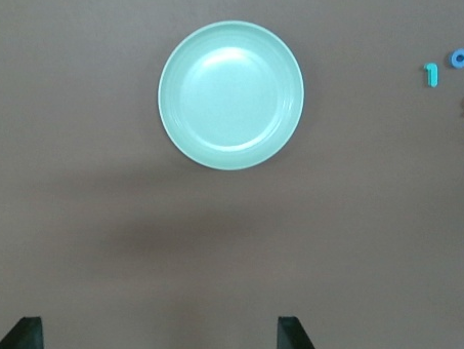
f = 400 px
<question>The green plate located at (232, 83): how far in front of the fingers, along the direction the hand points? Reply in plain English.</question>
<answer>Only counting the approach direction, the green plate located at (232, 83) is forward of the fingertip plane by 40.1 centimeters.</answer>
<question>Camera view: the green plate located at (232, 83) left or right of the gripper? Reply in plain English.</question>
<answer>Relative to the end effector, the green plate located at (232, 83) falls on the right.</answer>
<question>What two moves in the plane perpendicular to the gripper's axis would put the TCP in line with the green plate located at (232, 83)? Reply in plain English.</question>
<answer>The in-plane displacement from the gripper axis to the green plate located at (232, 83) amounts to 7.2 centimeters right and 15.4 centimeters up.</answer>
